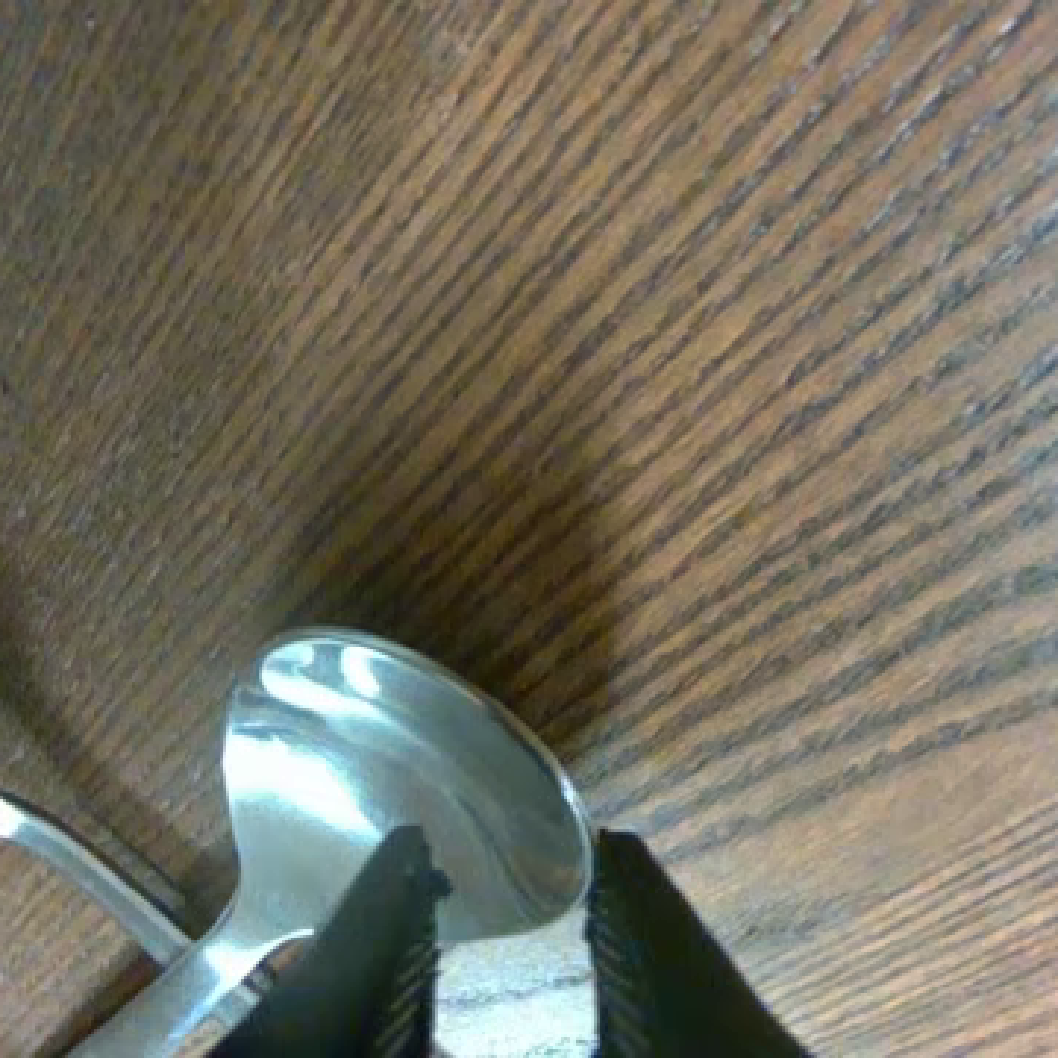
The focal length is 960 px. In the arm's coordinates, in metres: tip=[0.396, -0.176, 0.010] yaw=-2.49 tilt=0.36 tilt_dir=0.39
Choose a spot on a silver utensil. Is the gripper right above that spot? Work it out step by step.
Silver utensil: at (374, 747)
Spot straight below the gripper: (518, 849)
Error right in the picture ≈ -0.016 m
Error up in the picture ≈ 0.009 m
Picture right, in the arm's axes = (cos(yaw), sin(yaw)) = (cos(-2.49), sin(-2.49)) = (-0.795, -0.606)
Picture up, in the arm's axes = (-sin(yaw), cos(yaw)) = (0.606, -0.795)
Move = error right * picture right + error up * picture up = -0.016 * (-0.795, -0.606) + 0.009 * (0.606, -0.795) = (0.018, 0.003) m
New position = tip + move = (0.396, -0.176) + (0.018, 0.003) = (0.414, -0.173) m
Distance to move = sqrt(0.018^2 + 0.003^2) = 0.018 m
Lined up (within 0.02 m)? 0.018 < 0.02, so yes
